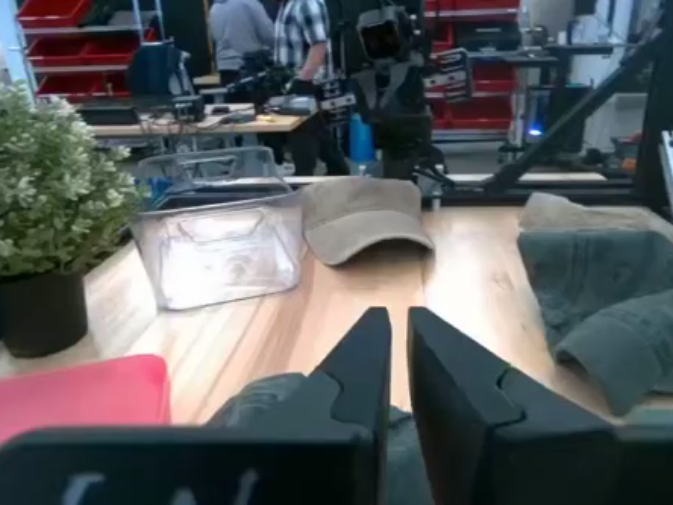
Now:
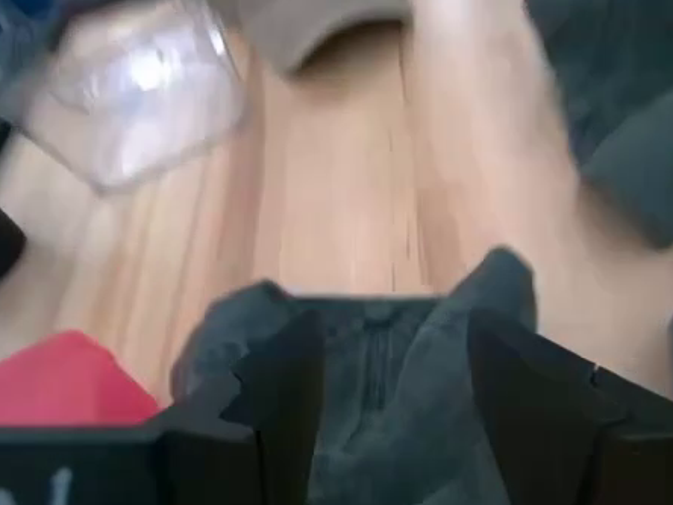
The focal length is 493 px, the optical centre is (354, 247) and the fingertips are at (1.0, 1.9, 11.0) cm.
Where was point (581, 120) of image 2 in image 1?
[555, 325]
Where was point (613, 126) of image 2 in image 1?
[577, 324]
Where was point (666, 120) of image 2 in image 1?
[615, 316]
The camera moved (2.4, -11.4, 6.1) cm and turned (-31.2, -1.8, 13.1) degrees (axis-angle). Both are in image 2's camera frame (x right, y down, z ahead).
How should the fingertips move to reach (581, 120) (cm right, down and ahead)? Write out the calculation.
Match in image 1: (555, 325)
Lens distortion: small
Corrected for the turn = (555, 325) rotated by (31.2, 1.8, -13.1) degrees = (574, -11)
Parallax in y = -11 - 120 = -131 px
Pixels from centre = -11 - 247 = -258 px
Depth = (focal length * move down - pixels from centre * move ahead) / parallax = (493 * (-11.4) - (-258) * 6.1) / (-131) = (-5620.2 - (-1573.8)) / (-131) = -4046.4 / (-131) = 30.9 cm
Right of the camera ≈ 14.4 cm
Down from the camera ≈ -8.1 cm
From the fingertips = (right, down, depth) - fingertips = (14.4, -8.1, 30.9) - (1.0, 1.9, 11.0) = (13.4, -10.0, 19.9) cm
If I closed now, would that point be between the fingertips? no
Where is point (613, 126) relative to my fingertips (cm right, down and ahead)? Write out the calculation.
Match in image 1: (577, 324)
Lens distortion: small
Corrected for the turn = (577, 324) rotated by (31.2, 1.8, -13.1) degrees = (599, -18)
Parallax in y = -18 - 126 = -144 px
Pixels from centre = -18 - 247 = -265 px
Depth = (focal length * move down - pixels from centre * move ahead) / parallax = (493 * (-11.4) - (-265) * 6.1) / (-144) = (-5620.2 - (-1616.5)) / (-144) = -4003.7 / (-144) = 27.8 cm
Right of the camera ≈ 14.8 cm
Down from the camera ≈ -6.9 cm
From the fingertips = (right, down, depth) - fingertips = (14.8, -6.9, 27.8) - (1.0, 1.9, 11.0) = (13.8, -8.8, 16.8) cm
If I closed now, would that point be between the fingertips? no
